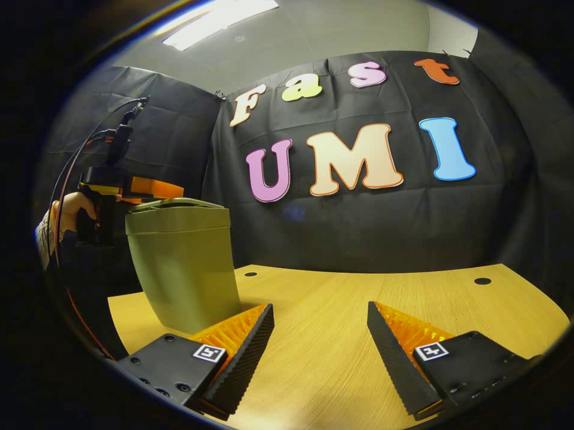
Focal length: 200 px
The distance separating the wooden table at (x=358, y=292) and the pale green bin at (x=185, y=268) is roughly forty-four centimetres.
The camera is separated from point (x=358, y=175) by seventy centimetres.
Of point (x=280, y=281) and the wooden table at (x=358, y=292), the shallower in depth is the wooden table at (x=358, y=292).
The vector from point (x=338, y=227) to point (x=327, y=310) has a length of forty-three centimetres.
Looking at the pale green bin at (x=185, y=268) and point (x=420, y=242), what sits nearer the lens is the pale green bin at (x=185, y=268).
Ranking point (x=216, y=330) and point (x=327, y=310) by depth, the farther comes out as point (x=327, y=310).
